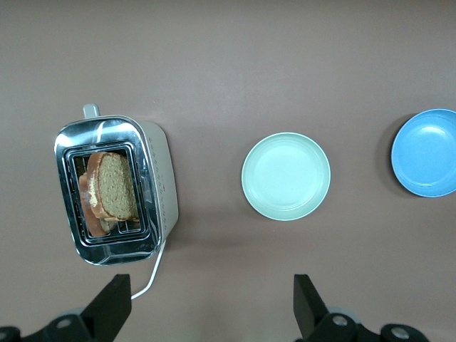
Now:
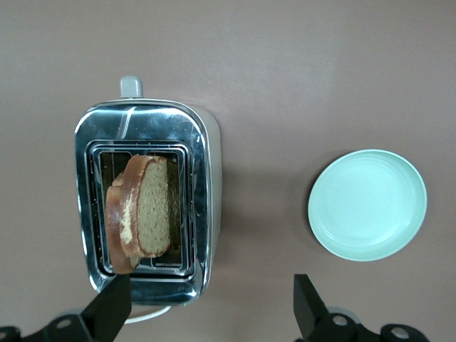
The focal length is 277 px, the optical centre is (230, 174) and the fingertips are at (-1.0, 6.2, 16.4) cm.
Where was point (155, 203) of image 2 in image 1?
[113, 183]
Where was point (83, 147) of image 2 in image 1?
[61, 154]
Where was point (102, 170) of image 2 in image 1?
[76, 169]
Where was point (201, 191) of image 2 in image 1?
[145, 171]
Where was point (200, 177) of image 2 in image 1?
[142, 162]
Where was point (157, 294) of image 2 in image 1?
[126, 252]
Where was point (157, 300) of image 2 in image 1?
[127, 257]
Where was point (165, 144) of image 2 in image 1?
[117, 144]
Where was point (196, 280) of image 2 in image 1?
[152, 237]
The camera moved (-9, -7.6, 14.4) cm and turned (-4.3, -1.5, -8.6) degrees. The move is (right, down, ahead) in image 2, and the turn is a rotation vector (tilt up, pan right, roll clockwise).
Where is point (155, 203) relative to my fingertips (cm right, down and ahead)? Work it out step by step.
Match in image 1: (113, 183)
Lens distortion: small
Corrected for the turn = (113, 183) rotated by (4.3, 1.5, 8.6) degrees = (123, 145)
Shift in y = 145 - 203 = -58 px
Pixels from centre = 145 - 174 = -29 px
Depth = (focal length * move down - pixels from centre * move ahead) / shift = (277 * (-7.6) - (-29) * 14.4) / (-58) = (-2105.2 - (-417.6)) / (-58) = -1687.6 / (-58) = 29.1 cm
Right of the camera = (x - centre x) * depth / focal length = (155 - 230) * 29.1 / 277 = -7.9 cm
Down from the camera = (y - centre y) * depth / focal length = (203 - 174) * 29.1 / 277 = 3.0 cm
From the fingertips = (right, down, depth) - fingertips = (-7.9, 3.0, 29.1) - (-1.0, 6.2, 16.4) = (-6.9, -3.2, 12.7) cm
Would the fingertips close on that exact spot? no
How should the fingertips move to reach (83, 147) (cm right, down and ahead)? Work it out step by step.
Match in image 1: (61, 154)
Lens distortion: small
Corrected for the turn = (61, 154) rotated by (4.3, 1.5, 8.6) degrees = (75, 109)
Shift in y = 109 - 147 = -38 px
Pixels from centre = 109 - 174 = -65 px
Depth = (focal length * move down - pixels from centre * move ahead) / shift = (277 * (-7.6) - (-65) * 14.4) / (-38) = (-2105.2 - (-936)) / (-38) = -1169.2 / (-38) = 30.8 cm
Right of the camera ≈ -16.5 cm
Down from the camera ≈ -3.0 cm
From the fingertips = (right, down, depth) - fingertips = (-16.5, -3.0, 30.8) - (-1.0, 6.2, 16.4) = (-15.5, -9.2, 14.4) cm
Would the fingertips close on that exact spot? no
